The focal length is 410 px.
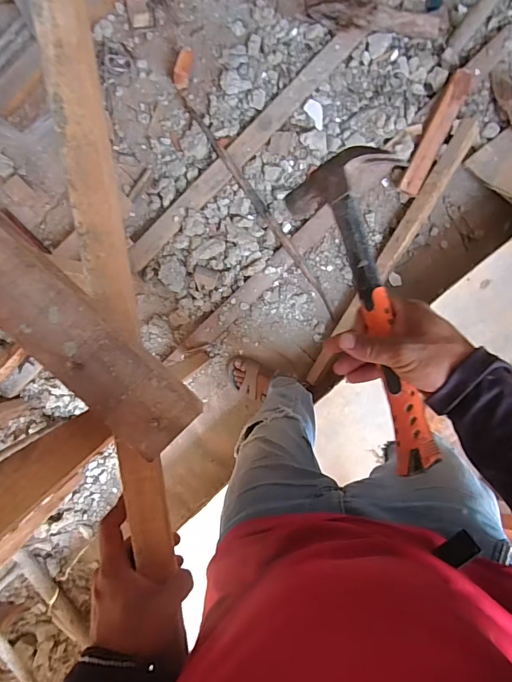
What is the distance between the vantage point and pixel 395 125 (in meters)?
1.134

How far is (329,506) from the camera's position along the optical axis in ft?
1.660

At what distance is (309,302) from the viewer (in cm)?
120.2

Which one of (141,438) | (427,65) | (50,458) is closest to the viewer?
(50,458)

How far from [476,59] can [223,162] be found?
76.8 centimetres

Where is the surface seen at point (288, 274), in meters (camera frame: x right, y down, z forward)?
(0.094, -0.191, 1.176)

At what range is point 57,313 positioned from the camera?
32.4 centimetres

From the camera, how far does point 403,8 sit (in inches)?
45.48

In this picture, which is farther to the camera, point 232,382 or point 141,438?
point 232,382

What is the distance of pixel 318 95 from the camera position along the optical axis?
1.143m

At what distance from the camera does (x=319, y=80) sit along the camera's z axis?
3.759ft

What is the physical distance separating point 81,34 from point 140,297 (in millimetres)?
870

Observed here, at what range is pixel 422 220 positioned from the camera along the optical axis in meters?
1.166

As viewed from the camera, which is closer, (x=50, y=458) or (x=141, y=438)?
(x=50, y=458)

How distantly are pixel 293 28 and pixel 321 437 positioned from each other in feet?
3.724

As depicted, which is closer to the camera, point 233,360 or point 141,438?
point 141,438

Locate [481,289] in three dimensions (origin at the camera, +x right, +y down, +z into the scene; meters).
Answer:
(0.573, -0.130, 1.048)

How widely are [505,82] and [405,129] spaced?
334 millimetres

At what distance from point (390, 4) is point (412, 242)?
66.1 cm

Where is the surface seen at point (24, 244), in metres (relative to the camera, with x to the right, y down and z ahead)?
(-0.186, -0.077, 0.332)

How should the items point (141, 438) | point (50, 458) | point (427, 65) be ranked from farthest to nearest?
point (427, 65)
point (141, 438)
point (50, 458)

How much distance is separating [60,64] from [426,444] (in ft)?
1.462

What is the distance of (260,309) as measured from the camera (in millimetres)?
1186
